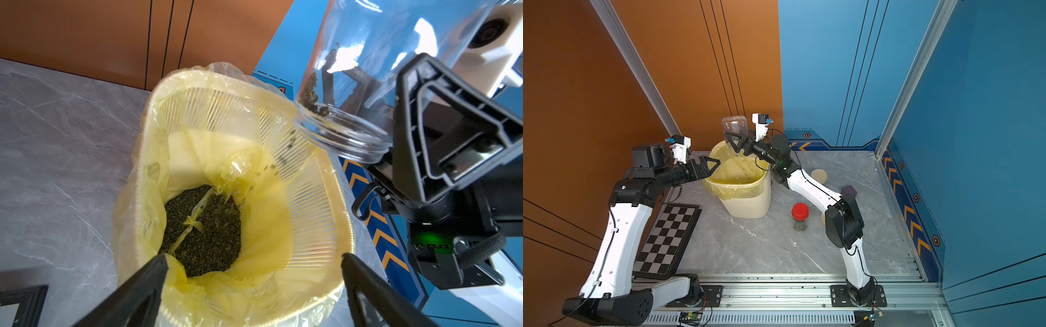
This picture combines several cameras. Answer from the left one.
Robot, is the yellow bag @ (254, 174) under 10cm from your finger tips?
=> No
